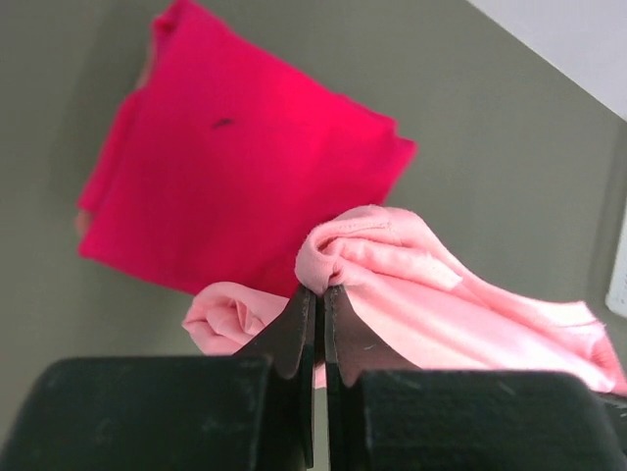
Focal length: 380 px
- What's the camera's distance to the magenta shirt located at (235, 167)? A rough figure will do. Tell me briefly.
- It's about 31 centimeters away.
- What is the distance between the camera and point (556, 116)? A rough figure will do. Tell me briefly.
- About 62 centimeters.
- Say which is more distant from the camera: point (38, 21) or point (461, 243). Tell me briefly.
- Farther: point (461, 243)
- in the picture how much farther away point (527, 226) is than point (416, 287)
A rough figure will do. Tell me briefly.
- Roughly 43 centimeters.
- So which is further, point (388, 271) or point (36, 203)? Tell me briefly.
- Point (36, 203) is further away.
